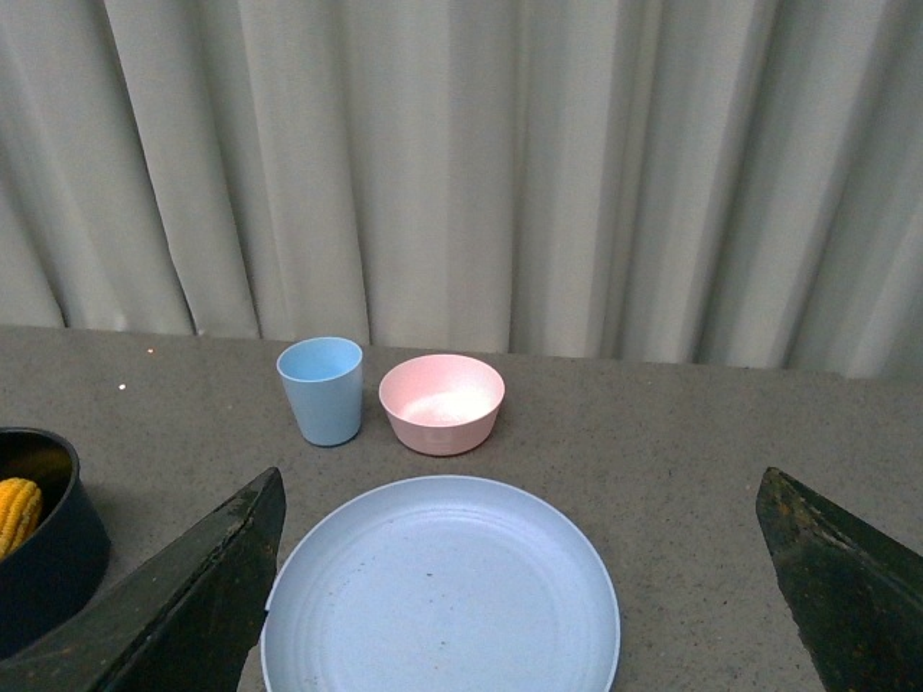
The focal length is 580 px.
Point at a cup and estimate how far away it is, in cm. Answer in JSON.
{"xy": [328, 385], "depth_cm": 50.4}
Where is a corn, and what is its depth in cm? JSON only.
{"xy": [20, 496], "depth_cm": 40.8}
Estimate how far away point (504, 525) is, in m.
0.444
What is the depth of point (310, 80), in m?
0.543
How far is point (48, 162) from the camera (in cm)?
63.5
